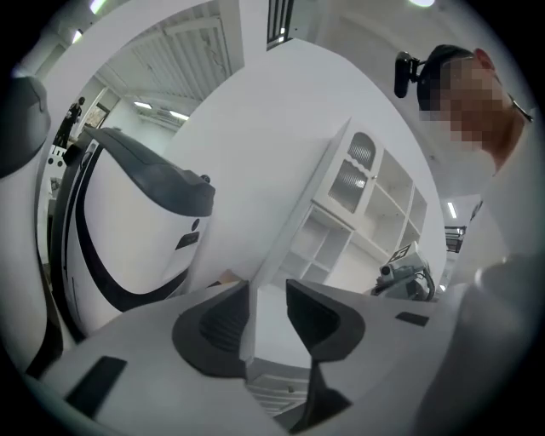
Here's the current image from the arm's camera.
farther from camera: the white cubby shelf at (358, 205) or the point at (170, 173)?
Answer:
white cubby shelf at (358, 205)
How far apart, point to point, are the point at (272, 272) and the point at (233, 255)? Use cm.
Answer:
31.3
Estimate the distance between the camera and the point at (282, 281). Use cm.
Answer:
78.6
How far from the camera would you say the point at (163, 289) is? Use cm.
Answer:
35.4
